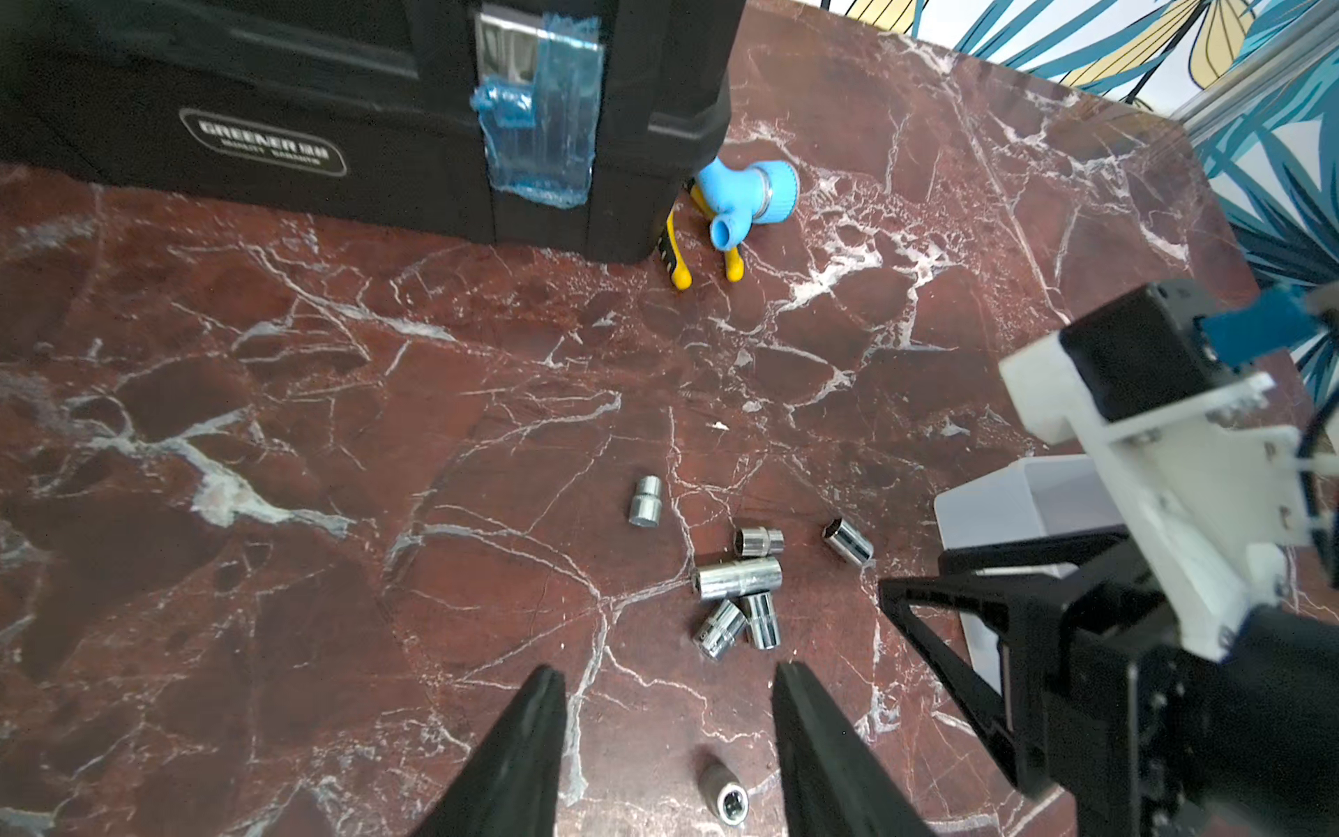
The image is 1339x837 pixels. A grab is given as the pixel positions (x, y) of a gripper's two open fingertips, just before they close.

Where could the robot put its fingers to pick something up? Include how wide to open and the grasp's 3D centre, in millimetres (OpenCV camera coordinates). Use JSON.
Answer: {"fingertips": [[828, 571], [855, 520]], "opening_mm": 37, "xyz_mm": [107, 72, 285]}

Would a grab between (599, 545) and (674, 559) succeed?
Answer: No

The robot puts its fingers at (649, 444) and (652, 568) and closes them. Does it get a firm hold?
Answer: Yes

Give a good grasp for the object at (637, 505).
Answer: [[610, 502], [674, 504]]

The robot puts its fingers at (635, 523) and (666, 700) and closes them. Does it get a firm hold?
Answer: No

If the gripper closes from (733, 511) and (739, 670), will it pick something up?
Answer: Yes

